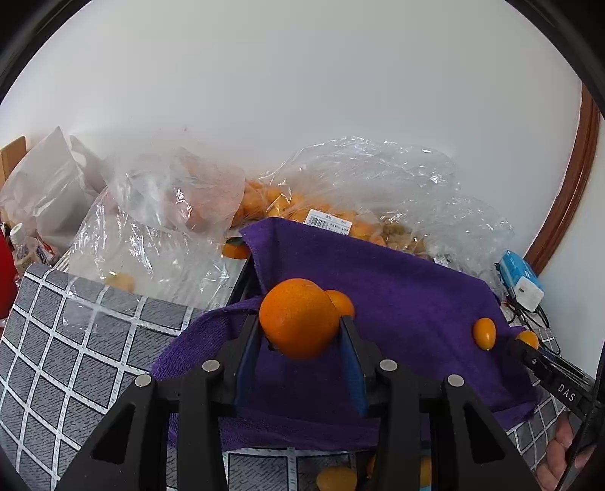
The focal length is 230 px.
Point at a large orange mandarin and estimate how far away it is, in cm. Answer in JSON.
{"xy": [299, 317], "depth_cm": 9.9}
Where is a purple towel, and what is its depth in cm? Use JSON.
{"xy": [419, 309], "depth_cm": 24.2}
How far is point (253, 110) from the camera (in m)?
0.290
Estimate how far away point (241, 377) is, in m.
0.072
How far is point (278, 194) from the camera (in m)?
0.299
